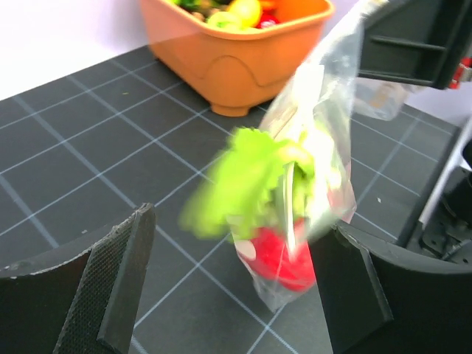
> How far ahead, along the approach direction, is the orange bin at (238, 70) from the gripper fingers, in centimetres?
35.3 cm
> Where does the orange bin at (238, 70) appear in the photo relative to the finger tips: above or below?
above
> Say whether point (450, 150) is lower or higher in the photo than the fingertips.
higher
